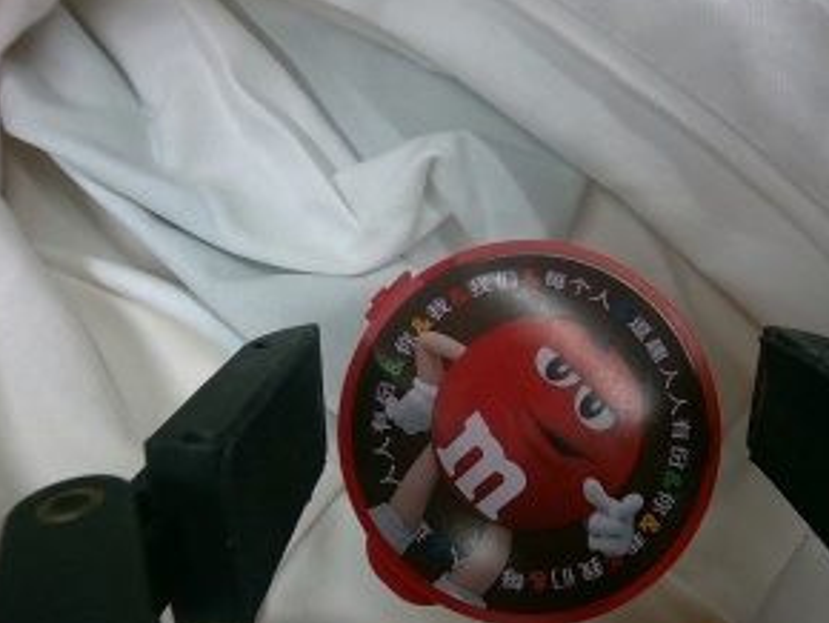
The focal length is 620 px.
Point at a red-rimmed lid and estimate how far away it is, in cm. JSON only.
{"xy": [530, 407], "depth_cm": 10.0}
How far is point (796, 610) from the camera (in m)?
0.12
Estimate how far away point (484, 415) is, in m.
0.10
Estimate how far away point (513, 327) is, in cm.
10.3
